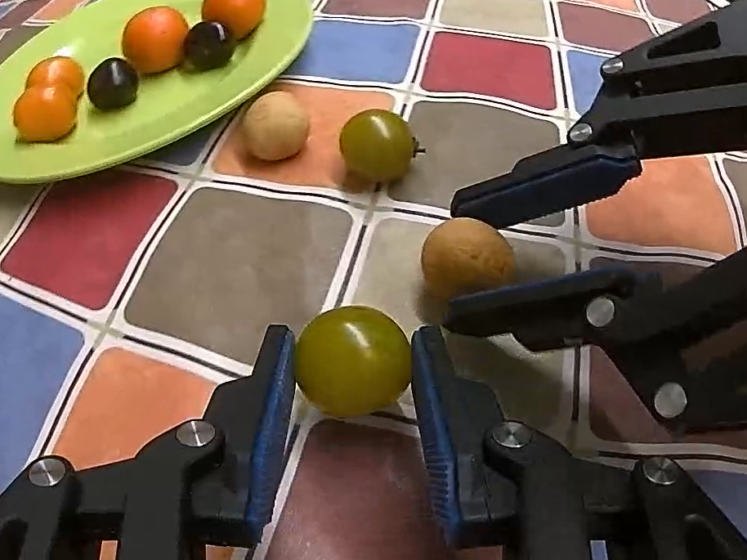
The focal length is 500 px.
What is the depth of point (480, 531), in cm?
6.6
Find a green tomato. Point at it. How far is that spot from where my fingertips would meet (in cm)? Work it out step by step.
Where the fingertips would meet: at (352, 344), depth ≈ 13.1 cm
Green tomato: at (351, 356), depth ≈ 11.0 cm
Ahead = object depth - fingertip depth = 11.0 - 13.1 = -2.1 cm
Right of the fingertips ≈ 0.0 cm
Down from the fingertips ≈ -0.3 cm
Distance = sqrt(ahead^2 + right^2 + down^2) = sqrt((-2.1)^2 + 0.0^2 + (-0.3)^2) = 2.1 cm
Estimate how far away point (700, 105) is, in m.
0.11
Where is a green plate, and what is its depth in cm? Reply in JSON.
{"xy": [169, 120], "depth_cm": 20.7}
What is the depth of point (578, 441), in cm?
11.9
